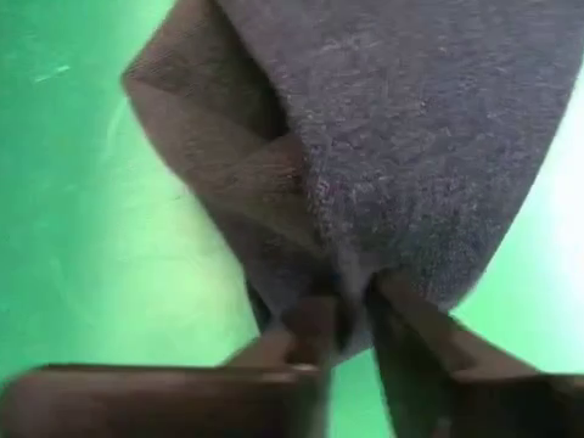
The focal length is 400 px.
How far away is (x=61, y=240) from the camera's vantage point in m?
0.164

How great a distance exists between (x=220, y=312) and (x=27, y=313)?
0.246ft

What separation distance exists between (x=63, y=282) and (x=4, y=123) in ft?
0.251

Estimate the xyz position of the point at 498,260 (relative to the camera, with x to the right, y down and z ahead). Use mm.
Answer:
(95, 19, 176)

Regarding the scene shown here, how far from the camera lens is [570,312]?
173 millimetres

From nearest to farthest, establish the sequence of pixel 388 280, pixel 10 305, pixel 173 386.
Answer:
pixel 173 386, pixel 388 280, pixel 10 305

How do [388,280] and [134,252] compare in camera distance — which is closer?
[388,280]

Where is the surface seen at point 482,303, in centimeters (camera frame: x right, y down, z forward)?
(8.4, 3.7, 17.1)

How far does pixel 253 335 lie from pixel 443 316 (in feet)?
0.330

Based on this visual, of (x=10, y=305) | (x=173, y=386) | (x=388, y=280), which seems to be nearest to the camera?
(x=173, y=386)

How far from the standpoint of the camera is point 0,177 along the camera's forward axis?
0.169 meters

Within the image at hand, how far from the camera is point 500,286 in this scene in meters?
0.174

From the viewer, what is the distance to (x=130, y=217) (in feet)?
0.554

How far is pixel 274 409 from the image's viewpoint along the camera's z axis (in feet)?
0.117

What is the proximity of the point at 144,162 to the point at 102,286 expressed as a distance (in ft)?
0.181

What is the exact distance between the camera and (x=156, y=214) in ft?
0.558

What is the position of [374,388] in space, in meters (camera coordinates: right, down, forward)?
(0.034, 0.070, 0.159)

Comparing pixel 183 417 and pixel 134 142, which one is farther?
pixel 134 142

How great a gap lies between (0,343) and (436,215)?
0.166m

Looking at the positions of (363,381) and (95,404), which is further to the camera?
(363,381)

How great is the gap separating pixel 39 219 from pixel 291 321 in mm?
140

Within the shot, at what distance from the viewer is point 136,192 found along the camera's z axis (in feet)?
0.563

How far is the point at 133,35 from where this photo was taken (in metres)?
0.190
